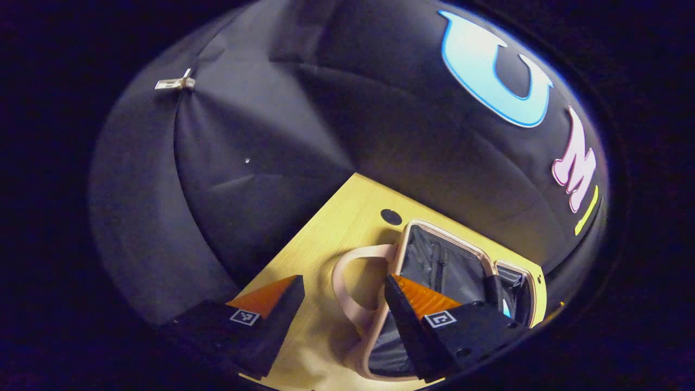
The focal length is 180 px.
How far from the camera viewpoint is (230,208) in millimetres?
374

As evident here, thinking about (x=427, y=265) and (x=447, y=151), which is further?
(x=447, y=151)

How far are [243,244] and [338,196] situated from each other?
0.838 ft

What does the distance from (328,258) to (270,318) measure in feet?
0.60

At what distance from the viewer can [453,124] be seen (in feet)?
0.86

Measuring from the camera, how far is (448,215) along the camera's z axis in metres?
0.47

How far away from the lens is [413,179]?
43.2cm

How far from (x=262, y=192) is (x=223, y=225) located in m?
0.15

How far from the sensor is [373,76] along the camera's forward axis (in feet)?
0.80

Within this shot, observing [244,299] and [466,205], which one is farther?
[466,205]

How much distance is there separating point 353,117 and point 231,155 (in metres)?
0.30

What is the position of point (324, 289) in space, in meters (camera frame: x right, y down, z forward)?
(-0.029, 0.138, 0.203)

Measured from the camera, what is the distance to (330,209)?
13.80 inches

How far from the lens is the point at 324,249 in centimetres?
26.2

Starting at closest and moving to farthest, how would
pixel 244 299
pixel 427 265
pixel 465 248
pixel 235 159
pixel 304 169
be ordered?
1. pixel 244 299
2. pixel 427 265
3. pixel 465 248
4. pixel 235 159
5. pixel 304 169

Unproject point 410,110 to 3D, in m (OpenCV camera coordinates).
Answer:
(0.124, -0.193, 0.279)

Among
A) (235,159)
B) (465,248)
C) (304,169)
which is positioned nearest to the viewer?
(465,248)

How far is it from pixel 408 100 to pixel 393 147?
0.14m

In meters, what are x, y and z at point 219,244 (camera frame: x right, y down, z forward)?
(-0.288, 0.116, 0.303)

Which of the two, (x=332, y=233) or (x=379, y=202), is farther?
(x=379, y=202)

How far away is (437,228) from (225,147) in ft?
1.63

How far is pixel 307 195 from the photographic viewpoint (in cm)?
48.6

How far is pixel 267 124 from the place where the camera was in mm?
331
